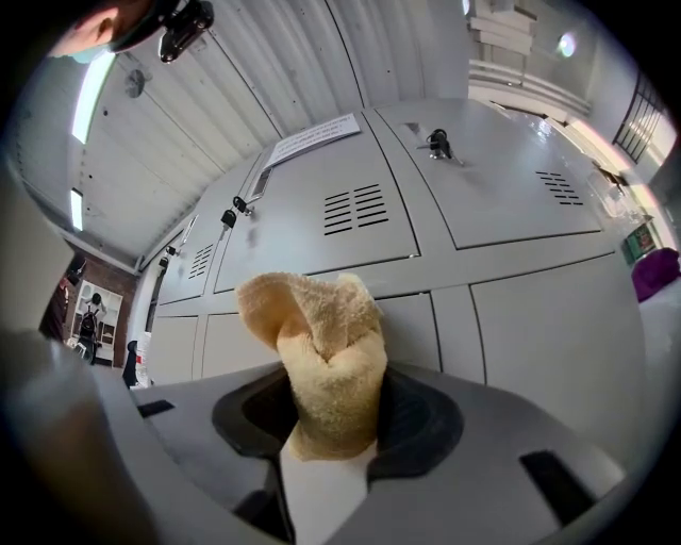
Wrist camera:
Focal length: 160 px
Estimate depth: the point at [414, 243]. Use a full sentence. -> In camera coordinates, the point at [414, 243] has a depth of 0.127 m.
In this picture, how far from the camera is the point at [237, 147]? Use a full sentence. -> The point at [237, 147] is at a depth of 1.051 m.
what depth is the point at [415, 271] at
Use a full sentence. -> The point at [415, 271] has a depth from the camera of 0.118 m.
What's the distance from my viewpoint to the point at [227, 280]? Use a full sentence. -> From the lens, the point at [227, 280] is about 0.190 m away.
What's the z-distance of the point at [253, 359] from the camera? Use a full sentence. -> From the lens, the point at [253, 359] is about 0.134 m away.
